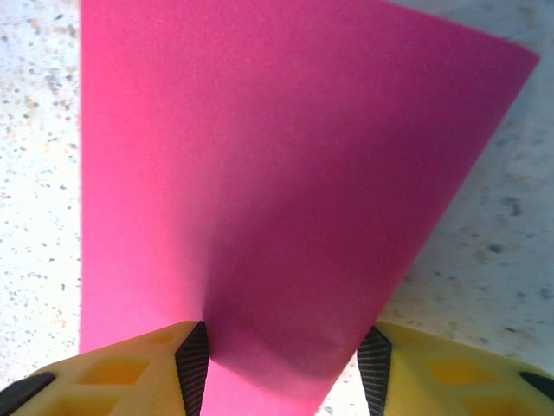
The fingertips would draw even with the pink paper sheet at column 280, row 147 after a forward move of 1.2 cm.
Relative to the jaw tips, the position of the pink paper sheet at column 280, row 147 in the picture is higher.
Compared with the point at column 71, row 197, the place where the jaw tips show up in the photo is lower.
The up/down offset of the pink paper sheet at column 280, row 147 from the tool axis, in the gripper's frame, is 5.0 cm up.
